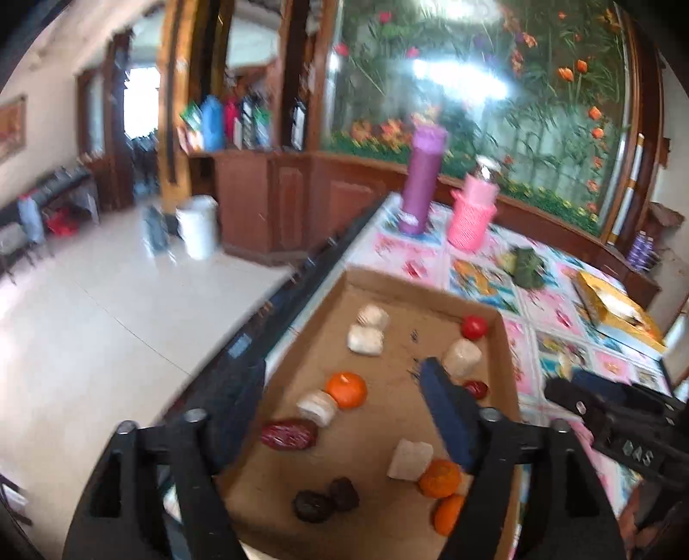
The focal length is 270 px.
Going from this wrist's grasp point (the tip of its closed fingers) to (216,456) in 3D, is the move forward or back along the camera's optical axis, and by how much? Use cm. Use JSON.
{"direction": "back", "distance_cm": 7.4}

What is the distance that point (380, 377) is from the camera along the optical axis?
240 millimetres

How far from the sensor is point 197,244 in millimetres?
1652

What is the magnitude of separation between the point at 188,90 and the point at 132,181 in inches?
82.18

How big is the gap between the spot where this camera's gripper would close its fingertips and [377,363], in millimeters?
133

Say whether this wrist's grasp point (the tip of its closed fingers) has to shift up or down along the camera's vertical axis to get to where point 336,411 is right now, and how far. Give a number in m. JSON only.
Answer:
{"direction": "down", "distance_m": 0.061}

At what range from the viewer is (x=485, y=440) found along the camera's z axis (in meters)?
0.063

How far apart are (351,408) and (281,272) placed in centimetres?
153.0

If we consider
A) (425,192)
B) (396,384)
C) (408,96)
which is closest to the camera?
(396,384)

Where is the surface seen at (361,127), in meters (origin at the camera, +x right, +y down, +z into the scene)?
(0.099, -0.880, 1.237)

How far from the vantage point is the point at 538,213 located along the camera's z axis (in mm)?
1069

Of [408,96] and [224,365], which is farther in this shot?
[408,96]

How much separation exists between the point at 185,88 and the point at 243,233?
120.1 cm

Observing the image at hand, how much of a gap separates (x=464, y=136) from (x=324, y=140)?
2.541 ft

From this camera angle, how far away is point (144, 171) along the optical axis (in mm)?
2945

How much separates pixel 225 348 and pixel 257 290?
1304mm

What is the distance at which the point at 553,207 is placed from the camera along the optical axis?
1069mm

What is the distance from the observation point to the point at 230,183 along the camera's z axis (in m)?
1.429

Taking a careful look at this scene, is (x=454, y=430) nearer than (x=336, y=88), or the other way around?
(x=454, y=430)

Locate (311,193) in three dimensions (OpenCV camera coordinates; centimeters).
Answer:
(-18.9, -56.8, 147.4)

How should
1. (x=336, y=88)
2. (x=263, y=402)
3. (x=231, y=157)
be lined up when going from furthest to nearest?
(x=231, y=157) → (x=336, y=88) → (x=263, y=402)

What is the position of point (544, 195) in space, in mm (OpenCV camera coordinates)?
(1107, -519, 1077)

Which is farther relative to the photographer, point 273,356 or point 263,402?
point 273,356

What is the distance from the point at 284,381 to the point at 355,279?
6.37 inches

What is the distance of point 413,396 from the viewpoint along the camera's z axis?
225 millimetres

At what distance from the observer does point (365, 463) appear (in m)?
0.172

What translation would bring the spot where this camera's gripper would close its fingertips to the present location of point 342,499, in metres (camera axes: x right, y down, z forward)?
(0.000, 0.105, 0.006)
